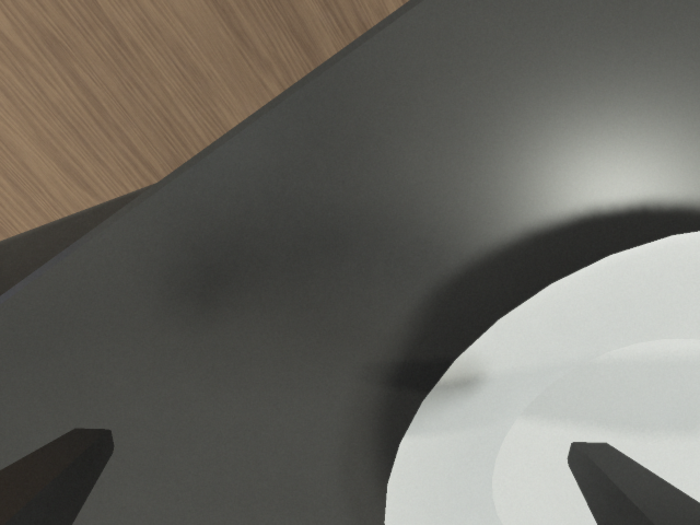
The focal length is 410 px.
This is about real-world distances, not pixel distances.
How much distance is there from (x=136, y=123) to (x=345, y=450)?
851 mm

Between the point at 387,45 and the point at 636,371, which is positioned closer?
the point at 387,45

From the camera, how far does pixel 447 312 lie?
122 mm

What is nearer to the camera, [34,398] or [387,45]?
[387,45]

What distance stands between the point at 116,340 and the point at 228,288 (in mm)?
38

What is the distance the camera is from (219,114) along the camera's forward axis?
0.801 metres

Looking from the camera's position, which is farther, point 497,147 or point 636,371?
point 636,371

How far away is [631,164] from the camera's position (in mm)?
110

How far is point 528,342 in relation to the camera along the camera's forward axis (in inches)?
4.40

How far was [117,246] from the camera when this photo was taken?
0.111 meters

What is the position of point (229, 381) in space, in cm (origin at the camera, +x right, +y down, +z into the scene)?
(-3.7, 3.7, 12.7)

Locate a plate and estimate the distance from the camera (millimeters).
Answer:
[559,392], 129 millimeters

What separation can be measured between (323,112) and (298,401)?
87mm

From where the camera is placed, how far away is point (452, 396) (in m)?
0.114

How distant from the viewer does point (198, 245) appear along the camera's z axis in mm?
112

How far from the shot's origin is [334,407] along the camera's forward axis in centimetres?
13.2

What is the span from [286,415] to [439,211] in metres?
0.080

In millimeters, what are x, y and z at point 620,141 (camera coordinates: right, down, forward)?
(72, -32, 108)
